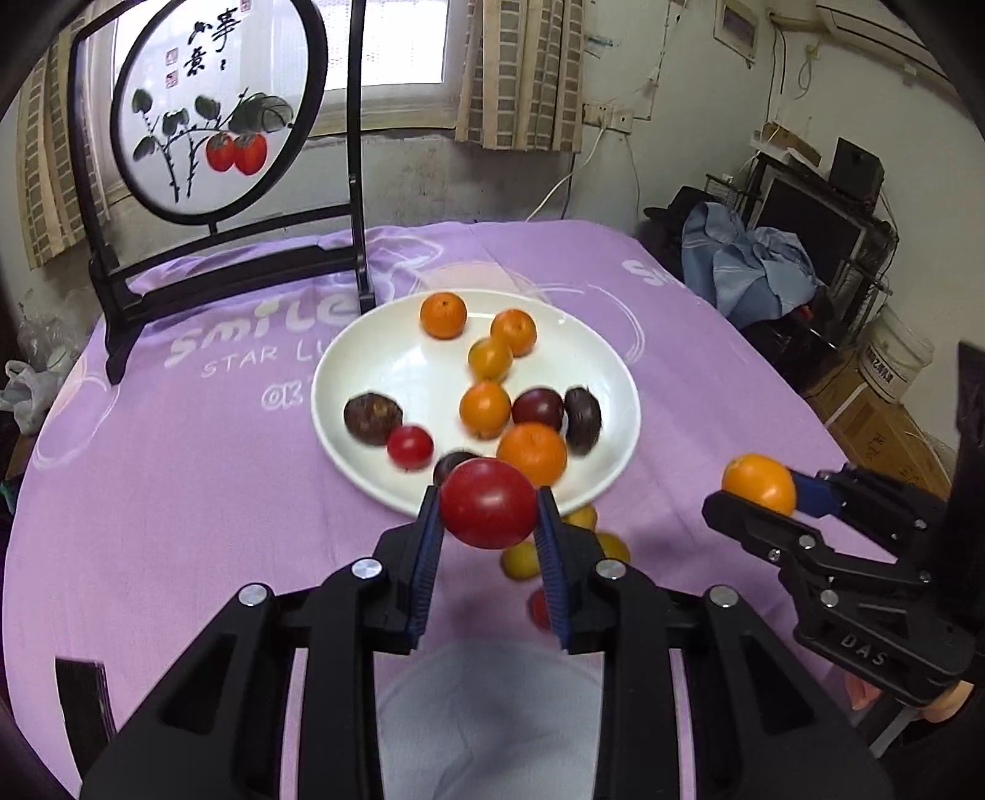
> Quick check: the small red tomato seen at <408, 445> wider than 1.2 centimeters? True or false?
true
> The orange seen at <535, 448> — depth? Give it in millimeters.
232
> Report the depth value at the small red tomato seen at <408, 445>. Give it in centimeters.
23.9
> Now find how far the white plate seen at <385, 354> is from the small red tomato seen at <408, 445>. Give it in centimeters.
12.2
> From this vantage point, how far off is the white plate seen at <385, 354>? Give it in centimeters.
32.9
